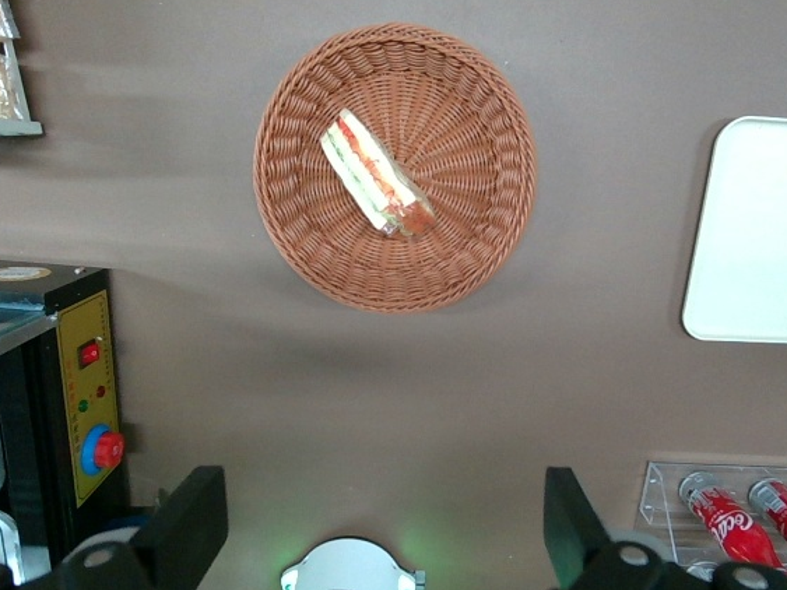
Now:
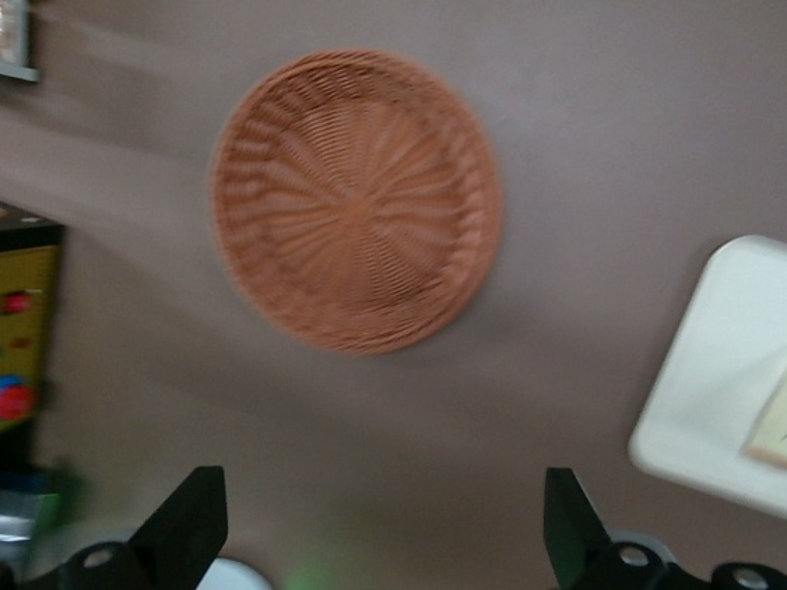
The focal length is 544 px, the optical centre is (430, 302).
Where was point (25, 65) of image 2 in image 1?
[30, 119]
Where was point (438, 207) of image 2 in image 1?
[470, 157]
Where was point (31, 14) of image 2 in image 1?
[21, 67]
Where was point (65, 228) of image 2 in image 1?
[109, 271]
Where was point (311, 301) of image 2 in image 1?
[372, 275]
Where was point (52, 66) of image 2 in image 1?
[55, 115]
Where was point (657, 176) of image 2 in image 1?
[655, 81]
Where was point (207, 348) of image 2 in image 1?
[278, 348]
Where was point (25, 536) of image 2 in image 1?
hidden
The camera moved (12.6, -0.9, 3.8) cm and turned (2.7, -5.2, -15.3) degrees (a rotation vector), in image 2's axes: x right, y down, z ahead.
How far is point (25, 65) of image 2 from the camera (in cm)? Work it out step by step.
In image 1: (30, 119)
Lens distortion: small
Corrected for the turn = (30, 119) rotated by (-2.7, 5.2, 15.3) degrees = (160, 71)
Shift in x = 160 - 25 = 135 px
Pixels from centre = 160 - 430 = -270 px
Depth = (focal length * move right - pixels from centre * move ahead) / shift = (544 * 12.6 - (-270) * 3.8) / 135 = (6854.4 - (-1026)) / 135 = 7880.4 / 135 = 58.4 cm
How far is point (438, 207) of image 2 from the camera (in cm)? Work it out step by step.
In image 1: (470, 157)
Lens distortion: small
Corrected for the turn = (470, 157) rotated by (-2.7, 5.2, 15.3) degrees = (553, 204)
Shift in x = 553 - 438 = 115 px
Pixels from centre = 553 - 430 = 123 px
Depth = (focal length * move right - pixels from centre * move ahead) / shift = (544 * 12.6 - 123 * 3.8) / 115 = (6854.4 - 467.4) / 115 = 6387 / 115 = 55.5 cm
